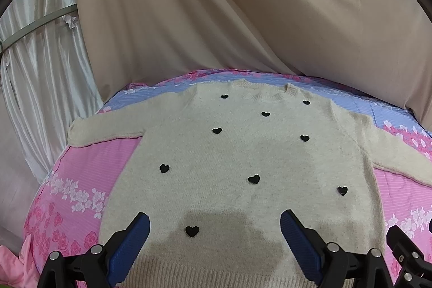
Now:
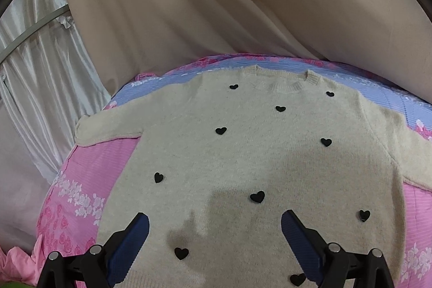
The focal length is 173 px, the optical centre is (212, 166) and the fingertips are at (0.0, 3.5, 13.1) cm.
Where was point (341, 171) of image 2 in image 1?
[318, 159]
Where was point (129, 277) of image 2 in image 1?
[139, 263]
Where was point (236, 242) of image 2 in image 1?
[241, 216]
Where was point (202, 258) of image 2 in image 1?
[212, 233]
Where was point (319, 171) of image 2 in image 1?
[301, 160]
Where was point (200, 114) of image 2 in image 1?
[196, 118]
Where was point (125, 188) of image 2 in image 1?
[131, 179]
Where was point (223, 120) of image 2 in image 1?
[218, 122]
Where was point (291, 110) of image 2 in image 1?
[274, 115]
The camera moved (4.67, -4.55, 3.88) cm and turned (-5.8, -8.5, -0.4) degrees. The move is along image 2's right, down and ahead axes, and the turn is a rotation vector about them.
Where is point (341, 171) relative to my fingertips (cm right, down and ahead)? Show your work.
In image 1: (318, 159)
Lens distortion: too large to triangulate
Estimated depth ~ 20.7 cm
Right of the camera ~ 19.4 cm
Down from the camera ~ 0.8 cm
From the fingertips = (right, down, depth) - fingertips = (19.4, 0.8, 20.7) - (0.0, 3.5, 13.1) = (19.4, -2.7, 7.6) cm
Between the fingers? no
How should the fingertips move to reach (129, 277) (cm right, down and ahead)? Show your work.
In image 1: (139, 263)
Lens distortion: too large to triangulate
Estimated depth ~ 19.1 cm
Right of the camera ~ -12.1 cm
Down from the camera ~ 16.3 cm
From the fingertips = (right, down, depth) - fingertips = (-12.1, 16.3, 19.1) - (0.0, 3.5, 13.1) = (-12.1, 12.8, 6.0) cm
Between the fingers? no
